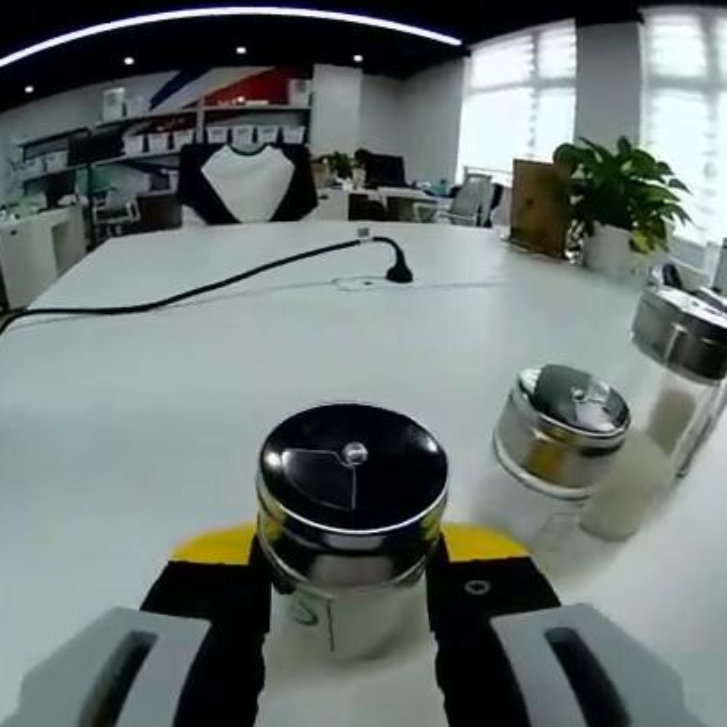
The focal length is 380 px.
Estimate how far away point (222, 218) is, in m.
1.03
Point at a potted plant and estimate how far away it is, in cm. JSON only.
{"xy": [622, 200], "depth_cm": 65.4}
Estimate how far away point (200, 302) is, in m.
0.40
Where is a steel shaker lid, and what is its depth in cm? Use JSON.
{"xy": [358, 468], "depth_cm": 8.1}
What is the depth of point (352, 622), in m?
0.09
